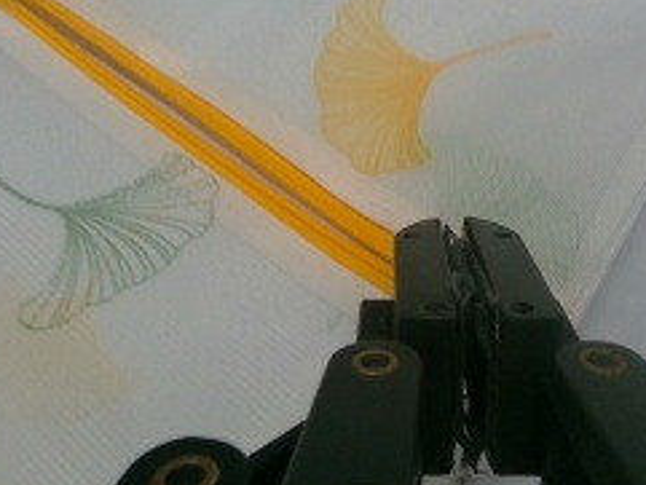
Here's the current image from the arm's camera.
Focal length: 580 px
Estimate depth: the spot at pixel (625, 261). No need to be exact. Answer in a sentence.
I'd estimate 10 cm.
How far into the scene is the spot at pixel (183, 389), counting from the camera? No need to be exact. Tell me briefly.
Somewhere near 11 cm.
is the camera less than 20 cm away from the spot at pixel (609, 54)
yes
